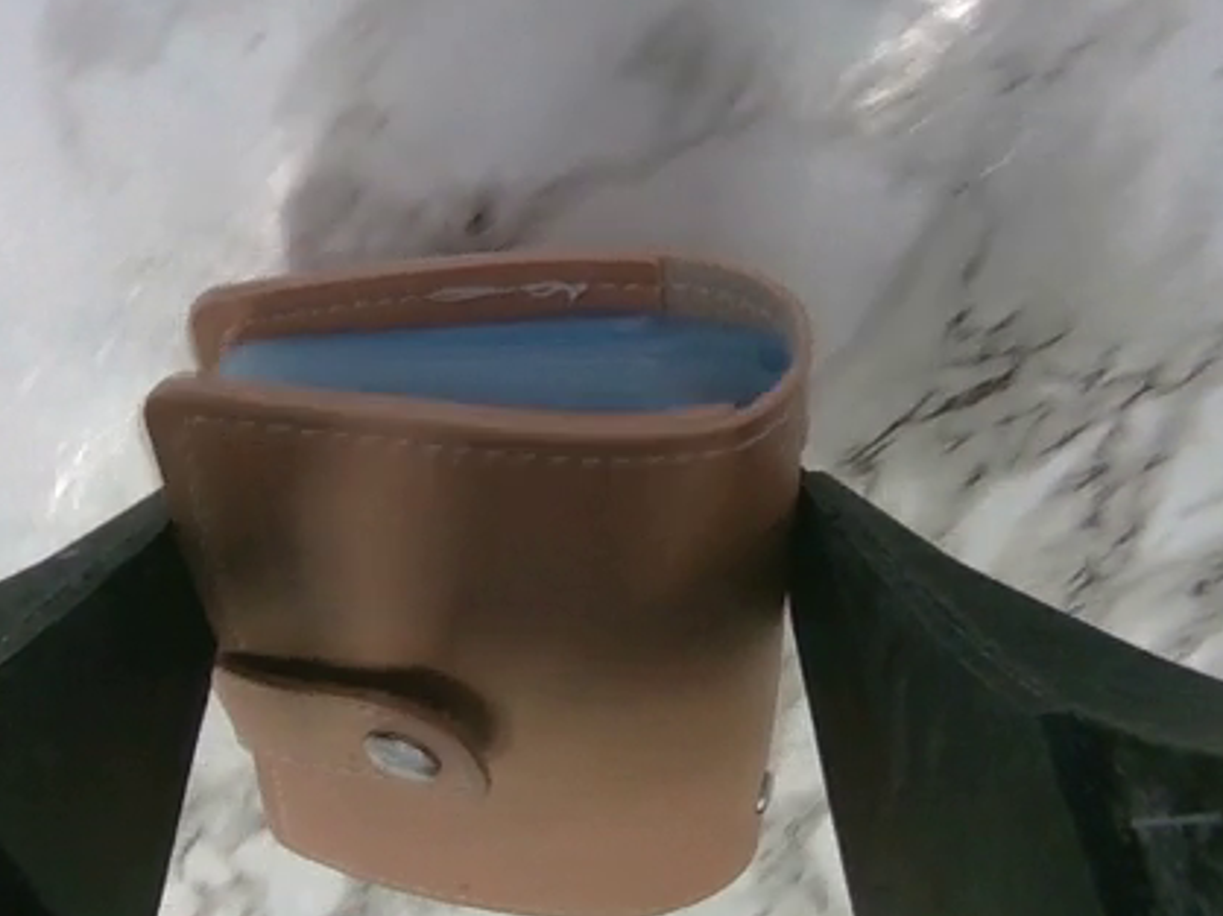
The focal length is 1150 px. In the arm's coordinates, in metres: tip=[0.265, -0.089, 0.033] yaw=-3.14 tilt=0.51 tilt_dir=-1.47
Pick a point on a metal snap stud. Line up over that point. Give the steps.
Metal snap stud: pixel (393, 753)
Going straight down, the gripper lands at: (511, 503)
Gap right in the picture ≈ -0.013 m
Gap up in the picture ≈ -0.023 m
Picture right, in the arm's axes = (cos(yaw), sin(yaw)) = (cos(-3.14), sin(-3.14)) = (-1.000, -0.002)
Picture up, in the arm's axes = (-sin(yaw), cos(yaw)) = (0.002, -1.000)
Move = gap right × picture right + gap up × picture up = -0.013 × (-1.000, -0.002) + (-0.023) × (0.002, -1.000) = (0.013, 0.023) m
Target = tip + move = (0.265, -0.089) + (0.013, 0.023) = (0.278, -0.066) m
Distance to move = √(0.013² + 0.023²) = 0.026 m
Lined up before the move (within 0.02 m)? 0.026 ≥ 0.02, so no
